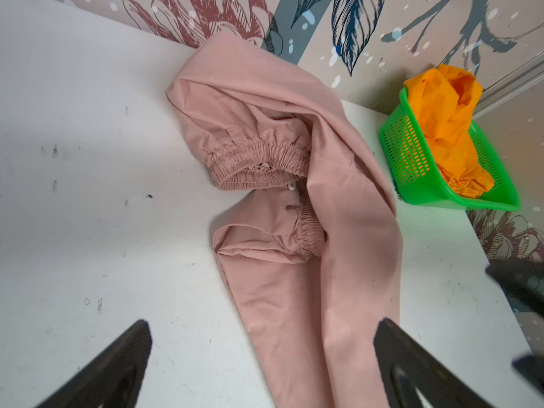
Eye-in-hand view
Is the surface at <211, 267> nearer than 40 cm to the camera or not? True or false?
True.

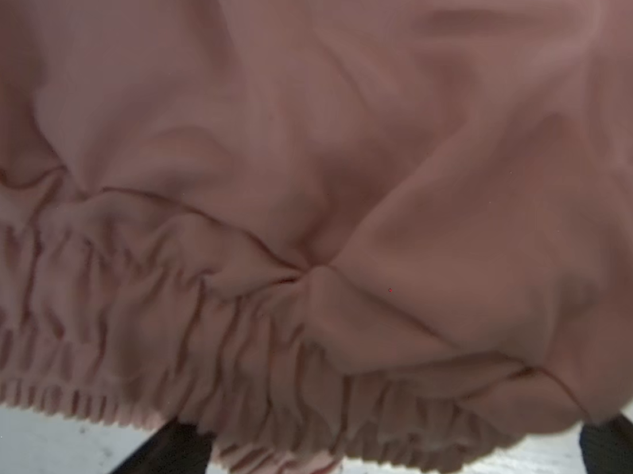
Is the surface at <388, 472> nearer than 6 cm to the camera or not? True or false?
False.

